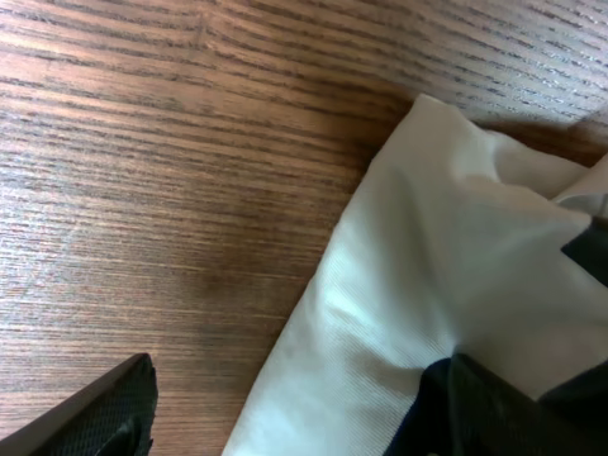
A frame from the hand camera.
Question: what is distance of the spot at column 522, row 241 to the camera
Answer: 99 mm

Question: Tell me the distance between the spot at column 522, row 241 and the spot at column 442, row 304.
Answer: 25 mm

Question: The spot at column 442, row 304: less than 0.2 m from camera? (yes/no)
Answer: Yes

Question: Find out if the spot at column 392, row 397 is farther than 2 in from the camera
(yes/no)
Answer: Yes

